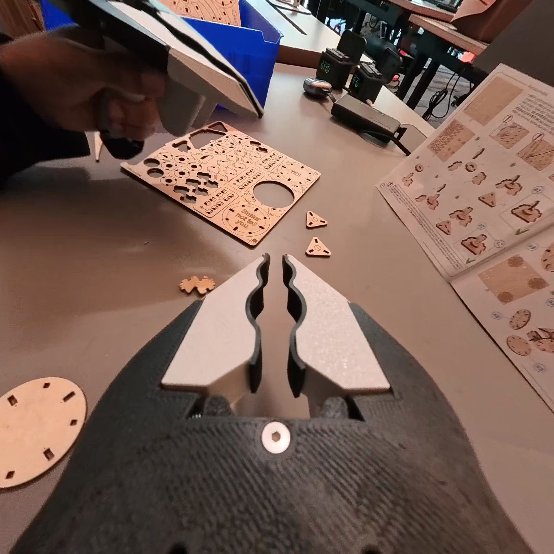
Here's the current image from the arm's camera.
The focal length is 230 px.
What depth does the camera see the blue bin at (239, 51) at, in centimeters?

It's 33.3 cm away.

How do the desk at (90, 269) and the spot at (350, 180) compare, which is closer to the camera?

That would be the desk at (90, 269).

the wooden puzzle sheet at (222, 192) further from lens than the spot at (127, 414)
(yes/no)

yes

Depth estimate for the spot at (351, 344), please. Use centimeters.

I'd estimate 7.6 cm.

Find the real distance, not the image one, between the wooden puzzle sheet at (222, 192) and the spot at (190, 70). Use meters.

That's roughly 0.131 m.

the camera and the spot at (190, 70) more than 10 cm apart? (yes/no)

yes

